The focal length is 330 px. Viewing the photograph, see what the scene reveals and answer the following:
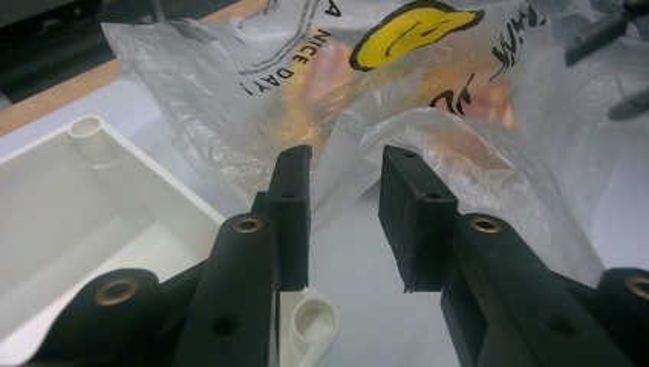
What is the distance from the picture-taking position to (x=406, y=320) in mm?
207

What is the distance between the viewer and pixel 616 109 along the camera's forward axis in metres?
0.22

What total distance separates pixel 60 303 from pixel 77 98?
0.24 m

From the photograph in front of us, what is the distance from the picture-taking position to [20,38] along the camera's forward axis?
1.59m

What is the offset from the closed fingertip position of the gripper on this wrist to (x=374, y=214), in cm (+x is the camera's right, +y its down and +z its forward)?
(3.3, 2.9, 14.8)

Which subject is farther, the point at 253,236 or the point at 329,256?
the point at 329,256

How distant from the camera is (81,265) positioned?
221mm

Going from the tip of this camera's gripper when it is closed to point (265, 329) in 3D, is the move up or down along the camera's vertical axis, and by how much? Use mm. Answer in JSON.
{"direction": "down", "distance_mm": 27}

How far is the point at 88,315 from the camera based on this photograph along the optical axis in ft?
0.18

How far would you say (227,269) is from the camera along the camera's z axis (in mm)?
63

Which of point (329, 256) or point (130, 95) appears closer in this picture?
point (329, 256)

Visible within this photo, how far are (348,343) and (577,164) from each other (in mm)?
254

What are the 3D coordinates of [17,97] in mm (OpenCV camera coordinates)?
(-1262, -357, 1356)

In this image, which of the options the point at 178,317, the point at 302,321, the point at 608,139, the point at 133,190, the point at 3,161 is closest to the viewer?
the point at 178,317

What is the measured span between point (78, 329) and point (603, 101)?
44.0cm

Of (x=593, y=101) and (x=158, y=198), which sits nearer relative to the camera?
(x=158, y=198)

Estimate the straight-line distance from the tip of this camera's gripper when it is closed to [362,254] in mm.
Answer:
140

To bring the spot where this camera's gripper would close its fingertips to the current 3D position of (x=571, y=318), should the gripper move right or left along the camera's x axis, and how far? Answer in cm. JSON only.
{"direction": "right", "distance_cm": 3.4}

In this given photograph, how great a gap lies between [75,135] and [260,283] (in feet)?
0.63

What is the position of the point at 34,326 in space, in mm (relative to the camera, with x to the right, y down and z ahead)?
(-174, 86, 198)

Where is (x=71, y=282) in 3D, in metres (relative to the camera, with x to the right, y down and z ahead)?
(-0.165, 0.064, 0.215)

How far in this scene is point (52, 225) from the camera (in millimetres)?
207

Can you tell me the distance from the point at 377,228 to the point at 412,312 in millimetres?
64

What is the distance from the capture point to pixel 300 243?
8.4cm

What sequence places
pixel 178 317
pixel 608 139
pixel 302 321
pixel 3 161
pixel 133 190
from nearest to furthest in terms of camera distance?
pixel 178 317
pixel 302 321
pixel 3 161
pixel 133 190
pixel 608 139

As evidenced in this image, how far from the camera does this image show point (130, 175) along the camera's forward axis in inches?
8.32

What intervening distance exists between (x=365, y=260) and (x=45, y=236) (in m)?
0.21
